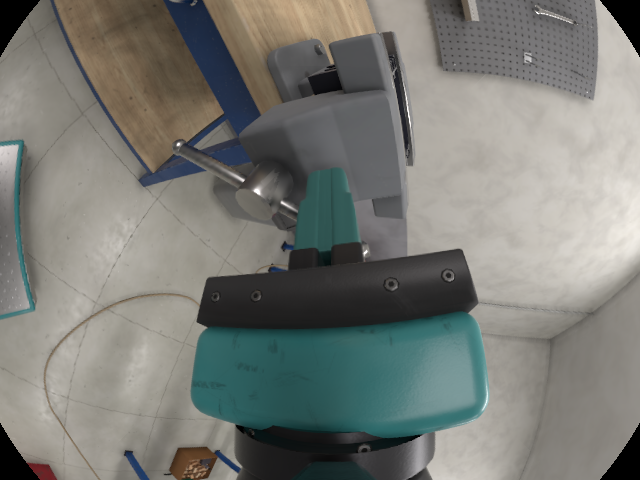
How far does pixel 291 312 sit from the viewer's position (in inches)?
2.52

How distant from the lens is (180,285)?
3.149 ft

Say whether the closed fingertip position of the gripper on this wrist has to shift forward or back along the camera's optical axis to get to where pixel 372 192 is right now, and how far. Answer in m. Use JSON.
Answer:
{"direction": "forward", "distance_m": 0.021}

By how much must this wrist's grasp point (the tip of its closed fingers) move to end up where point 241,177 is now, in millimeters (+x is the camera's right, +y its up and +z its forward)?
(-58, 13, 4)

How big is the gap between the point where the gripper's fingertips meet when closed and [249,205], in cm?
5.2

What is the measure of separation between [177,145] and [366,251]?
0.497 ft

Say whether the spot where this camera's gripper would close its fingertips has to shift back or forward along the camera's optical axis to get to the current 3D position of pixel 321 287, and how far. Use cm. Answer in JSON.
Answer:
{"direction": "back", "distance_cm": 6.2}

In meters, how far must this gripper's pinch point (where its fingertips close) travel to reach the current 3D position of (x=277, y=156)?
0.04

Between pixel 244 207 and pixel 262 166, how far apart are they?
0.095 feet

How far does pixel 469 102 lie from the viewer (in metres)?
0.55

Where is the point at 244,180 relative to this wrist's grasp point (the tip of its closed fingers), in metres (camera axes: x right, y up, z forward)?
(-0.055, 0.011, 0.003)

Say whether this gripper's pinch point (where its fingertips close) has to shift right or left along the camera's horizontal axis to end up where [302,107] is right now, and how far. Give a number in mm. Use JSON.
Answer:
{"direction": "left", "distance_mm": 18}

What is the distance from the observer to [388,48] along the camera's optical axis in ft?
0.42

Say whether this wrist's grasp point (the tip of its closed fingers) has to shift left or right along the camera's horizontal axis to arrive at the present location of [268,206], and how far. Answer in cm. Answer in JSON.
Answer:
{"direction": "left", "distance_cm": 3.8}

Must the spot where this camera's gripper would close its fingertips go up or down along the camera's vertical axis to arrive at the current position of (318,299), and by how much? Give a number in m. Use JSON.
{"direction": "down", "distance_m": 0.045}

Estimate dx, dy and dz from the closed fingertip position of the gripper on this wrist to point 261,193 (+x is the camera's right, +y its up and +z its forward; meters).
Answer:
(-0.041, 0.000, -0.006)

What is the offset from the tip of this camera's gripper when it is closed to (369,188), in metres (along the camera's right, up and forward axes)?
(0.027, 0.009, 0.019)

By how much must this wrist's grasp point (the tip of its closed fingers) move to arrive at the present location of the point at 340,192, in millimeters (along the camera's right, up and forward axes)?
(2, -5, -30)

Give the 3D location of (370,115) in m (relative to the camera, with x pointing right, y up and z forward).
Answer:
(0.028, 0.068, 0.107)
